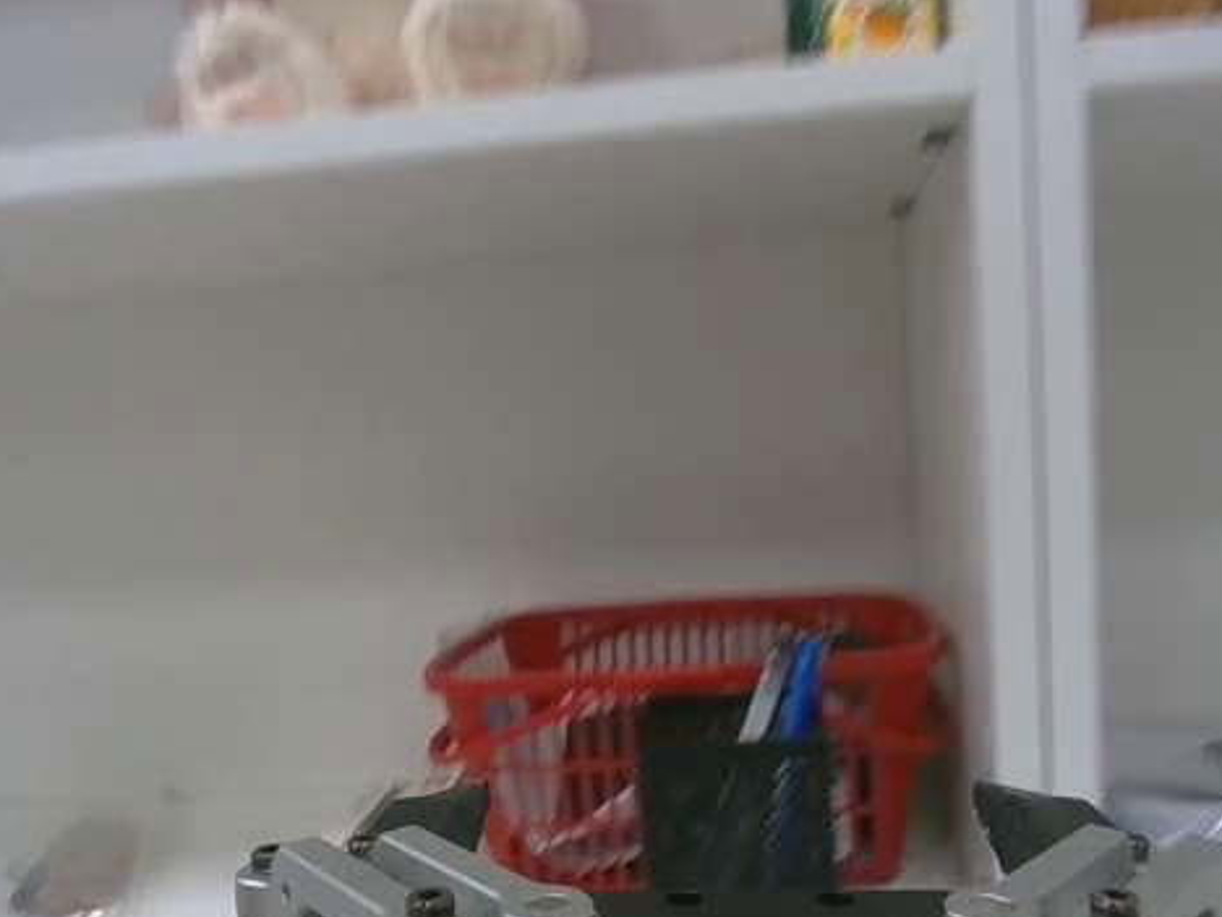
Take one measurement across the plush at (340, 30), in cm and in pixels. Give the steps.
Actual size ≈ 16.7 cm
Edges: (186, 30), (583, 30)
Size in the image = 583 - 186 = 397 px
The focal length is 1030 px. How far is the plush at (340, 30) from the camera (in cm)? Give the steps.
Depth = focal length * actual size / size in the image = 1030 * 16.7 / 397 = 43.3 cm
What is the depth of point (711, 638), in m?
0.621
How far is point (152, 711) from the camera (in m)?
0.679
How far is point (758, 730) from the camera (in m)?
0.422
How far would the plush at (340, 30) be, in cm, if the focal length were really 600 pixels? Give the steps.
Depth = focal length * actual size / size in the image = 600 * 16.7 / 397 = 25.2 cm
